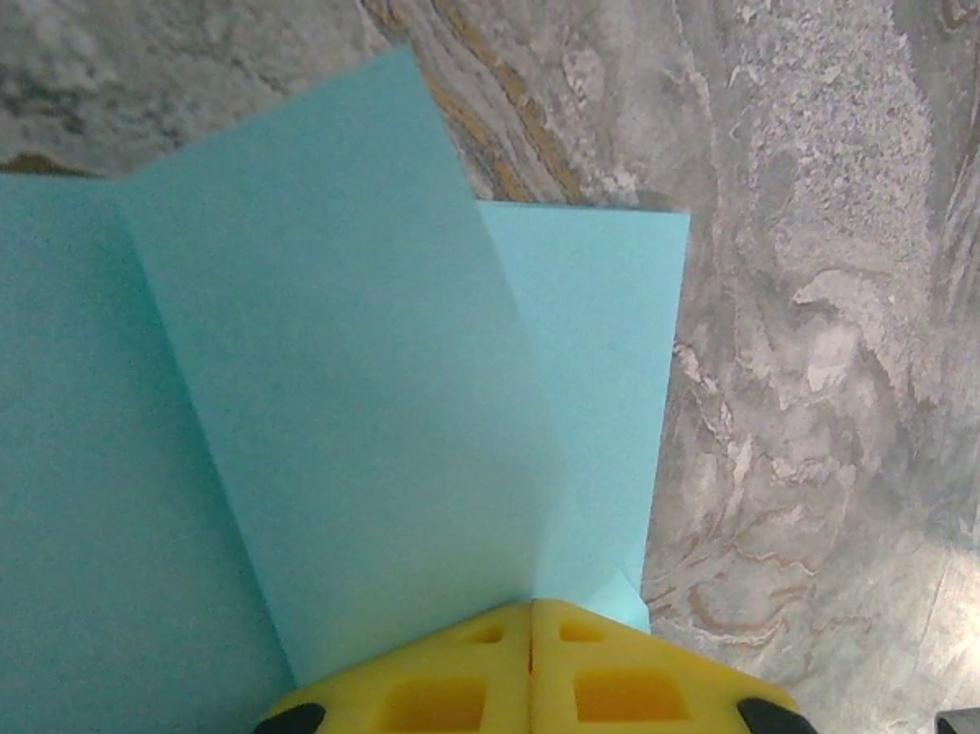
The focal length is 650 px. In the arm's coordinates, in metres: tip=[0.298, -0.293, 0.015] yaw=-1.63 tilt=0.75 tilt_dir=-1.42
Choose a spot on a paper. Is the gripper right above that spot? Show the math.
Paper: at (135, 662)
Spot straight below the gripper: (520, 632)
Gap right in the picture ≈ -0.047 m
Gap up in the picture ≈ 0.020 m (measured parallel to the ground, though from here the point appears below the landing spot)
Picture right, in the arm's axes = (cos(yaw), sin(yaw)) = (cos(-1.63), sin(-1.63)) = (-0.059, -0.998)
Picture up, in the arm's axes = (-sin(yaw), cos(yaw)) = (0.998, -0.059)
Move = gap right * picture right + gap up * picture up = -0.047 * (-0.059, -0.998) + 0.020 * (0.998, -0.059) = (0.023, 0.046) m
Goal = tip + move = (0.298, -0.293) + (0.023, 0.046) = (0.321, -0.247) m
Length of the move = sqrt(0.023^2 + 0.046^2) = 0.051 m
Lined up (within 0.02 m)? 0.051 >= 0.02, so no
